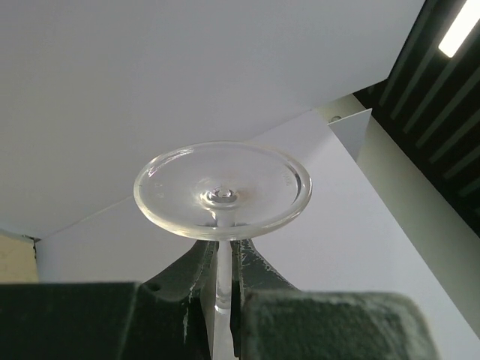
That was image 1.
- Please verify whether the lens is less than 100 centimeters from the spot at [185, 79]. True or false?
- true
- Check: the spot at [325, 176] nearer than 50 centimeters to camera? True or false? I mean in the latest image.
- false
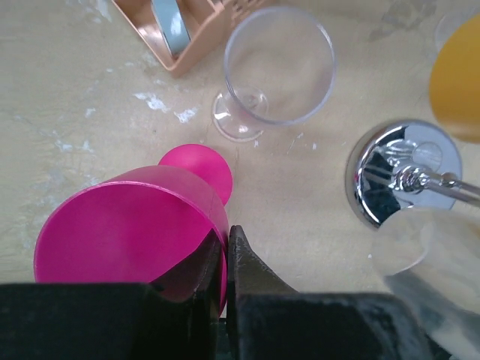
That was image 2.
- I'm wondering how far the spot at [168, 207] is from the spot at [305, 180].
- 21.9 centimeters
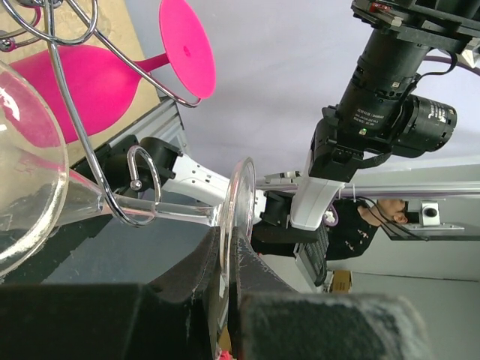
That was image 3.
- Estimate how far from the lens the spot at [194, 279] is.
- 7.9 centimeters
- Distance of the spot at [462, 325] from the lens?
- 217.5 centimeters
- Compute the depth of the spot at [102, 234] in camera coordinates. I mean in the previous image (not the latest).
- 15.5 centimeters
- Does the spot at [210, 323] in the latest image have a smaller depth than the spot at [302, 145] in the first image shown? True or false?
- true
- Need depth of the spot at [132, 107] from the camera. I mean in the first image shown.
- 62.1 centimeters
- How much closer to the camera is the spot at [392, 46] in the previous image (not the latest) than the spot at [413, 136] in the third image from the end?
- 181.2 centimeters
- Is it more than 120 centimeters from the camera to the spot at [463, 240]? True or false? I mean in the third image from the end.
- true
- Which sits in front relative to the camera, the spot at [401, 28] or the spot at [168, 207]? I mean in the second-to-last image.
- the spot at [168, 207]
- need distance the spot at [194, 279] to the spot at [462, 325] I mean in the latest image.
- 287.2 centimeters
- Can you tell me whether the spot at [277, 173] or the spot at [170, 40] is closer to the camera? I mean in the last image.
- the spot at [170, 40]
